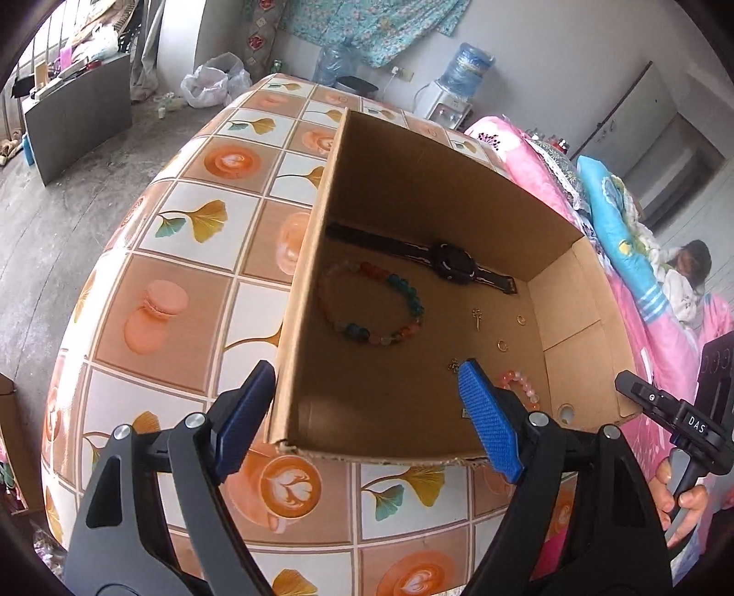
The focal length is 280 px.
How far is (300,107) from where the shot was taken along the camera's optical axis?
1.230ft

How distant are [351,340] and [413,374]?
0.06 meters

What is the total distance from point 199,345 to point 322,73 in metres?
1.86

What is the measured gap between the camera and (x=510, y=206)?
24.7cm

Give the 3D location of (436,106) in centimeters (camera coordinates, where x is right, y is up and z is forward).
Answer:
(44.3, 121.6, 151.7)

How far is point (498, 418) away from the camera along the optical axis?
7.4cm

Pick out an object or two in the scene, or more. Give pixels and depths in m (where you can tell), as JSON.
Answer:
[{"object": "charm", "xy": [477, 317], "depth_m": 0.272}, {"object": "open cardboard box", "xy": [413, 184], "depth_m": 0.236}, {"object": "black watch", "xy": [452, 264], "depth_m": 0.276}, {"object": "multicoloured bead bracelet", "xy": [372, 312]}, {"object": "table", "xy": [193, 220], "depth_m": 0.206}, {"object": "pink bead bracelet", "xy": [521, 380]}]

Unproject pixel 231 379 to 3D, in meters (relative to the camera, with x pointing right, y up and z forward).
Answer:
(-0.090, -0.057, 0.163)

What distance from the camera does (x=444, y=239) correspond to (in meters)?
0.29

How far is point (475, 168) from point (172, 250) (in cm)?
26.5

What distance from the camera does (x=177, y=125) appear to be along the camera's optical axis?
0.91m

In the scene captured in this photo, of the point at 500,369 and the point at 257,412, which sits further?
the point at 500,369

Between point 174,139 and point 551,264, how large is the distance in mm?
1352

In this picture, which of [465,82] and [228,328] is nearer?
[228,328]

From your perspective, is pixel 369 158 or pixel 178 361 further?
pixel 369 158

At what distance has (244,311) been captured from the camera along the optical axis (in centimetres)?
19.0

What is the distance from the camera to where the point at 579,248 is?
0.860 feet

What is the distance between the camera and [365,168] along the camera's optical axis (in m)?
0.22
